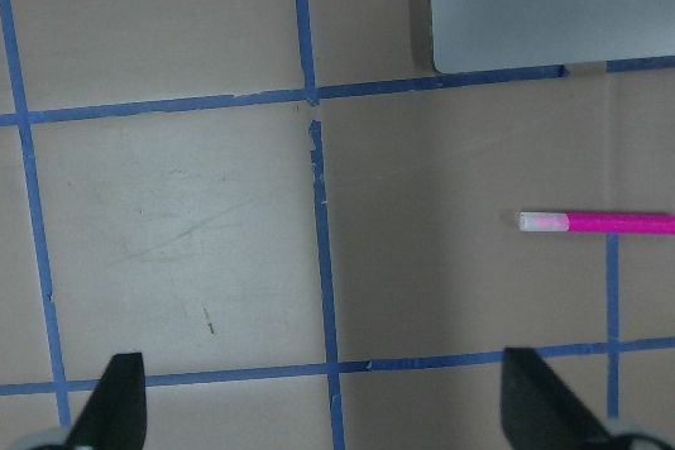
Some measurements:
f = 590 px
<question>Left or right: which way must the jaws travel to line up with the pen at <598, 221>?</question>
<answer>right</answer>
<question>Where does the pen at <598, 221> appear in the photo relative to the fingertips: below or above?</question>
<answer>above</answer>
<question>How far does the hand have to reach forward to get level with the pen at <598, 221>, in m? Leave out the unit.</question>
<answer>0.32</answer>
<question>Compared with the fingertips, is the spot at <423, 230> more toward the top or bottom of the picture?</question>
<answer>top</answer>
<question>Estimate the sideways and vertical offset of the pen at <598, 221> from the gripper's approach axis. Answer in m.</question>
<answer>right: 0.25, then down: 0.04</answer>
